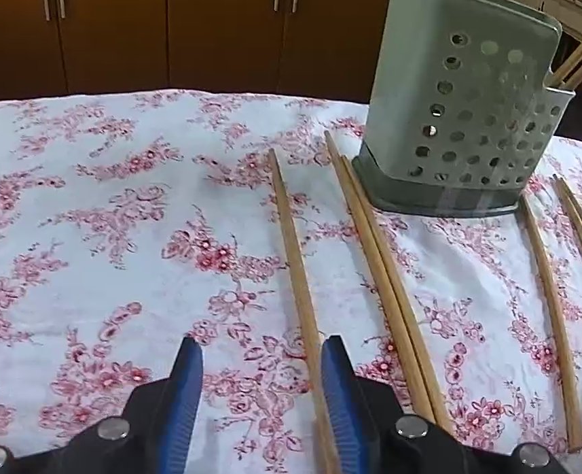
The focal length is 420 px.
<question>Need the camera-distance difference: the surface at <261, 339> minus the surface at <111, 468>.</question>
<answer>120 millimeters.</answer>
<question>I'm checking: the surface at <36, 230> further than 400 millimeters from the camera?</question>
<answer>No.</answer>
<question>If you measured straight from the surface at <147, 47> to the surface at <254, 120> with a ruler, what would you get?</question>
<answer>1146 millimeters.</answer>
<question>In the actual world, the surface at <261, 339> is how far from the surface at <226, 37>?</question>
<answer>1296 millimeters.</answer>
